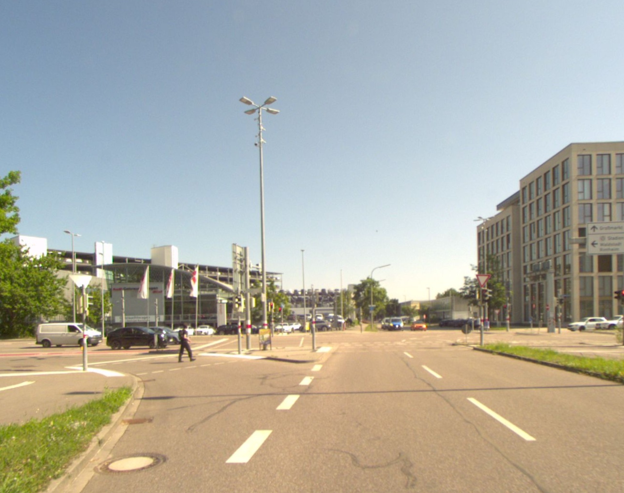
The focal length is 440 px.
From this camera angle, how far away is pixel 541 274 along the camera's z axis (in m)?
41.9

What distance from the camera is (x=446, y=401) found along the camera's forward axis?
8485 mm

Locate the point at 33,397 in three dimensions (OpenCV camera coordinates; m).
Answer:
(-6.62, 3.58, 9.98)

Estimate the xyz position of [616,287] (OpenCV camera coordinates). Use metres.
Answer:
(43.86, 6.06, 62.54)

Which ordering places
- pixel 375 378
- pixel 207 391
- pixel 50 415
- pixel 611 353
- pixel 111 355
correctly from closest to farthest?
pixel 50 415 → pixel 207 391 → pixel 375 378 → pixel 611 353 → pixel 111 355

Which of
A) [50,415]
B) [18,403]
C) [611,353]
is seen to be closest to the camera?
[50,415]

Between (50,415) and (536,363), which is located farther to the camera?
(536,363)

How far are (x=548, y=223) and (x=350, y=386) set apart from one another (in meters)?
72.6

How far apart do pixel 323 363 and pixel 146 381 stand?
647 cm

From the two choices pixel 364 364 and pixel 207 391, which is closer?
pixel 207 391

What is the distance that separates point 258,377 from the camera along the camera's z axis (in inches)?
507

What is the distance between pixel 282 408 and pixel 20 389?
8.27 metres

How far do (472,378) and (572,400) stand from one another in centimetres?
371

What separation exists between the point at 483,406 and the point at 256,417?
4.28 meters

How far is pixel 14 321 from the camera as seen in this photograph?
54844 millimetres

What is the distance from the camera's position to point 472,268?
68.2m

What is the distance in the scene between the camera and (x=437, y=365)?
14953mm

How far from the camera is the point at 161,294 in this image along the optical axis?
72.3 meters

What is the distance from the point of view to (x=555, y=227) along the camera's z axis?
229 feet

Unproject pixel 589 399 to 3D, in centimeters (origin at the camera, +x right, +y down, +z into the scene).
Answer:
(548, 300, 819)

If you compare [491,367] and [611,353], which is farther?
[611,353]

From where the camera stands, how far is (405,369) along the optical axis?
46.5 ft

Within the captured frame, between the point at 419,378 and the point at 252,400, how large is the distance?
16.7 ft
